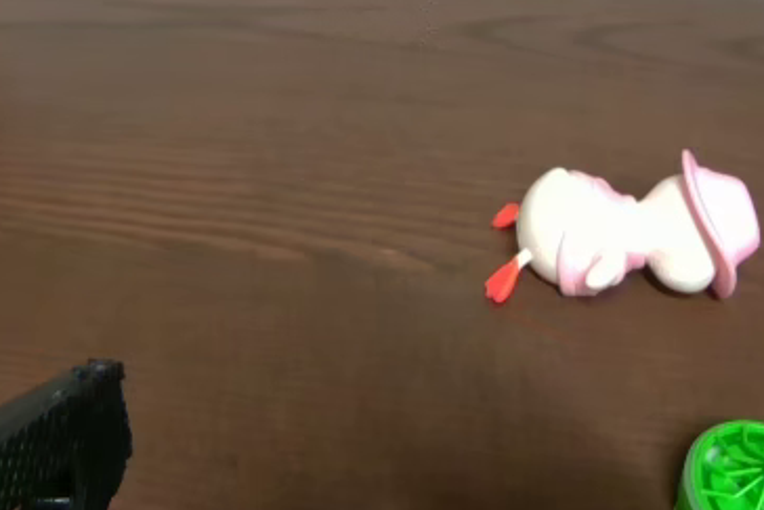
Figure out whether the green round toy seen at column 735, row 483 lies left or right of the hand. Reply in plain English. Aligning the TCP with the green round toy seen at column 735, row 483 requires a shift to the right.
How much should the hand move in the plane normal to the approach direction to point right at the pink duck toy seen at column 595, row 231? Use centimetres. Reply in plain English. The alignment correction needed for the pink duck toy seen at column 595, row 231 in gripper coordinates is 6.6 centimetres right and 8.9 centimetres down.
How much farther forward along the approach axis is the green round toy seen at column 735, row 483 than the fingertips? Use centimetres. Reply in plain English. The remaining forward travel before the fingers are even with the green round toy seen at column 735, row 483 is 8.0 centimetres.
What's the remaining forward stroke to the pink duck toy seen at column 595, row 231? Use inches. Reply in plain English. Moving straight along its axis, the tool tip reaches the level of the pink duck toy seen at column 595, row 231 after 7.2 inches.
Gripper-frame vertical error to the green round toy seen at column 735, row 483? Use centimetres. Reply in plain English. The up/down offset of the green round toy seen at column 735, row 483 from the tool axis, in the gripper's frame, is 12.1 centimetres down.
